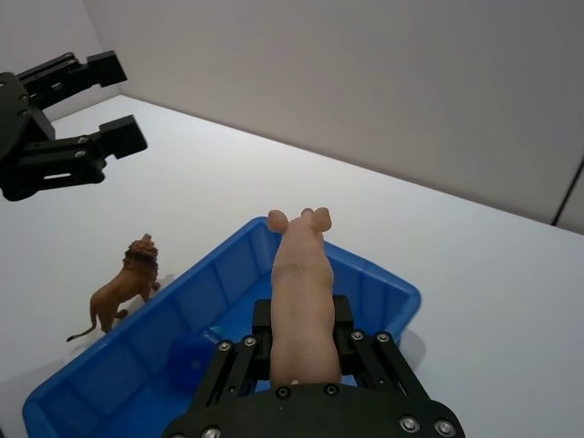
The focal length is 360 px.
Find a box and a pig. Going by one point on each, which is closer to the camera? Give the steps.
Box: at (384, 276), depth ~ 28.9 cm
Pig: at (299, 274), depth ~ 15.9 cm
Depths: 15.9 < 28.9
Answer: pig
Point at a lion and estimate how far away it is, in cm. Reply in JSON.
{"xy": [122, 286], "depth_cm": 35.2}
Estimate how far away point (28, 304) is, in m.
0.417
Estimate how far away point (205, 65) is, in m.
0.645
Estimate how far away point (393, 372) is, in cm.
12.8
